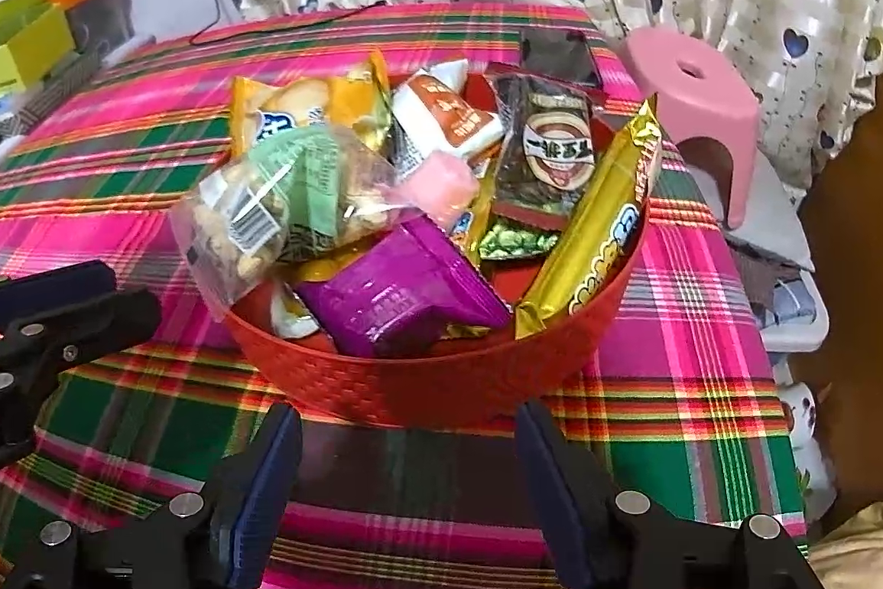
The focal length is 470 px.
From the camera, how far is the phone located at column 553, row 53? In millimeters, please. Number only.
408
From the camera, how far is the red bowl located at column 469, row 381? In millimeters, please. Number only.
149
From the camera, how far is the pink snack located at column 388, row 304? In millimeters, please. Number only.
165
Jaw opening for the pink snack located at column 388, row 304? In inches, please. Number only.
1.7
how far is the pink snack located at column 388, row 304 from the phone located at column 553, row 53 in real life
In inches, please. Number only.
14.7
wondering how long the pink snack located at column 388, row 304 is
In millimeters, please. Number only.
59
